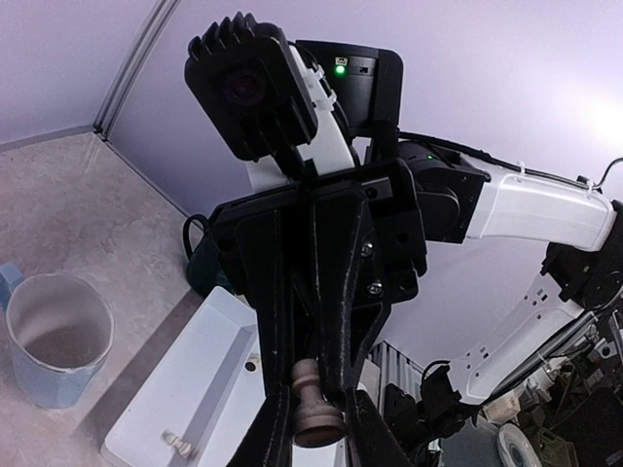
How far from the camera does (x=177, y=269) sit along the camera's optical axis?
18.18 inches

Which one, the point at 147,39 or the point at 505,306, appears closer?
the point at 147,39

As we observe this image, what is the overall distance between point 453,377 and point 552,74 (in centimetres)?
52.0

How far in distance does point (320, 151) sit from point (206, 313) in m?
0.34

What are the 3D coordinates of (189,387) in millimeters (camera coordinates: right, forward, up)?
(-134, 334, -168)

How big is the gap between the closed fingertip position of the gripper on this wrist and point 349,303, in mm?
34

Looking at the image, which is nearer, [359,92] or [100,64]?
[359,92]

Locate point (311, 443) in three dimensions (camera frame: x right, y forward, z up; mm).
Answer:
(0, 82, -57)

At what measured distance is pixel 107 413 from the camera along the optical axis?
0.25 metres

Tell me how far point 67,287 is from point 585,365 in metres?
4.32

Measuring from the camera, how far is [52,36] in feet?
1.11

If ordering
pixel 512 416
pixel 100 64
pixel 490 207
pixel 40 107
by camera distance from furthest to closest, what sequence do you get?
pixel 512 416, pixel 100 64, pixel 40 107, pixel 490 207

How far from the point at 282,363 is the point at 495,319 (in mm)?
662

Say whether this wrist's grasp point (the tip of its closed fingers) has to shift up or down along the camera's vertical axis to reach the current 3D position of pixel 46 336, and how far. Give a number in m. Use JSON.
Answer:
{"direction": "down", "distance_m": 0.036}

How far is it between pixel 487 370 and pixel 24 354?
1.641 feet

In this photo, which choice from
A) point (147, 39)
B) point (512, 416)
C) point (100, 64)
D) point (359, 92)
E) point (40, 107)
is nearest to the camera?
point (359, 92)

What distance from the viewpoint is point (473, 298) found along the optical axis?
2.010 ft

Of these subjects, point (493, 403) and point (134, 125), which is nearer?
point (134, 125)

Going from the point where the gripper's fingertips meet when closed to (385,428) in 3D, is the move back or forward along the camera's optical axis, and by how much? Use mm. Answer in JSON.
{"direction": "back", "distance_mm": 24}

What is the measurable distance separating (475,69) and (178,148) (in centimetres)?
54.5

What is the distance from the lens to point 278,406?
0.273ft

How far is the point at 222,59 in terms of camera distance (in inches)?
3.80

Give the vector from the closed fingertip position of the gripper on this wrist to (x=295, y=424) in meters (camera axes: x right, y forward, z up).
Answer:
(-0.006, -0.012, 0.000)

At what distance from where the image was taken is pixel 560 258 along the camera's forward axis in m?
0.35

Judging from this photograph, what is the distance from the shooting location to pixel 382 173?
0.497 ft

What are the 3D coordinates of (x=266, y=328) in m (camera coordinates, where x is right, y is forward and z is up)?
(-0.015, 0.107, -0.030)

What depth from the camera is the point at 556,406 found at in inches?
109.07
